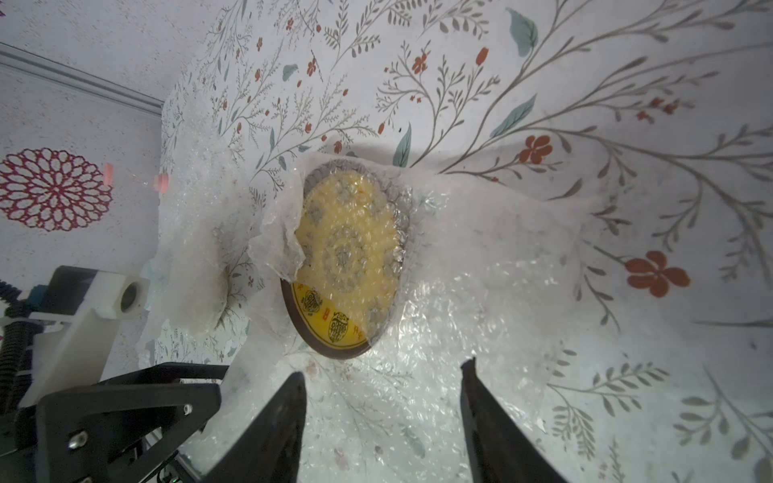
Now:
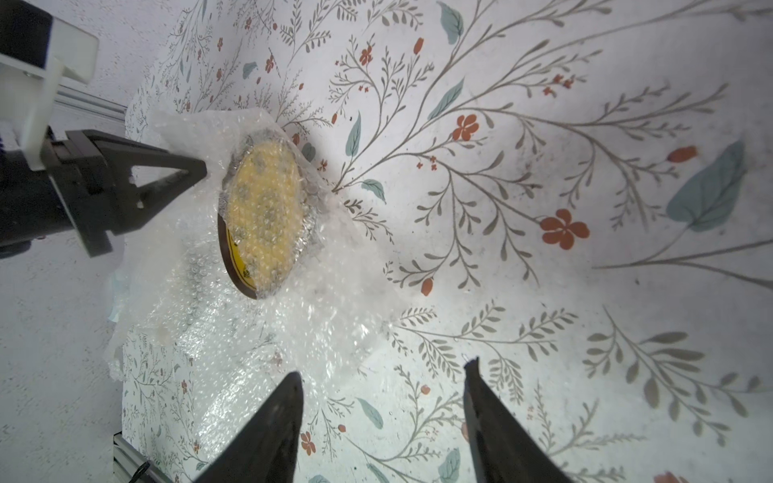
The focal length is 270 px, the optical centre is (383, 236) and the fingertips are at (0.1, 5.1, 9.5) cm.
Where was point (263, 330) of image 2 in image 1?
[297, 338]
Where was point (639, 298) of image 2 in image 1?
[753, 364]
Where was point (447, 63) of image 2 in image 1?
[516, 77]
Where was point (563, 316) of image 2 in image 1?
[650, 371]
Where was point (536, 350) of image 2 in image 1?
[614, 404]
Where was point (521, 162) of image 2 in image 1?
[604, 193]
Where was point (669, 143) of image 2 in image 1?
out of view
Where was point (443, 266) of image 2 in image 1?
[501, 297]
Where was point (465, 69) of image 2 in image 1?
[538, 84]
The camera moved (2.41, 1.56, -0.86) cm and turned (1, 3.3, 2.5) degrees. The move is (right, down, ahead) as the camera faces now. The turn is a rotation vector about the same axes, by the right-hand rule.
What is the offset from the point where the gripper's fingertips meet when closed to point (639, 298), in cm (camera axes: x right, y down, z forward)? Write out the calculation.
Same point in image 1: (753, 364)
Lens distortion: small
With the camera's turn undone = (753, 364) rotated by (-1, -3.3, -2.5) degrees = (719, 345)
Disparity in x = 719 - 639 = 80 px
Pixels from centre = 719 - 383 = 336 px
Depth = (focal length × move right - pixels from centre × move ahead) / disparity = (270 × 2.41 - 336 × (-0.86)) / 80 = (650.7 - (-288.96)) / 80 = 939.66 / 80 = 11.7 cm
Right of the camera ≈ 11.1 cm
Down from the camera ≈ 2.5 cm
From the fingertips = (right, down, depth) - fingertips = (11.1, 2.5, 11.7) - (0.1, 5.1, 9.5) = (11.0, -2.6, 2.2) cm
Between the fingers? no
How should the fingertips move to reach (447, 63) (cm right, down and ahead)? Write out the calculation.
Same point in image 1: (516, 77)
Lens distortion: small
With the camera's turn undone = (516, 77) rotated by (-1, -3.3, -2.5) degrees = (489, 82)
Disparity in x = 489 - 447 = 42 px
Pixels from centre = 489 - 383 = 106 px
Depth = (focal length × move right - pixels from centre × move ahead) / disparity = (270 × 2.41 - 106 × (-0.86)) / 42 = (650.7 - (-91.16)) / 42 = 741.86 / 42 = 17.7 cm
Right of the camera ≈ 4.2 cm
Down from the camera ≈ -10.6 cm
From the fingertips = (right, down, depth) - fingertips = (4.2, -10.6, 17.7) - (0.1, 5.1, 9.5) = (4.1, -15.7, 8.2) cm
Between the fingers? no
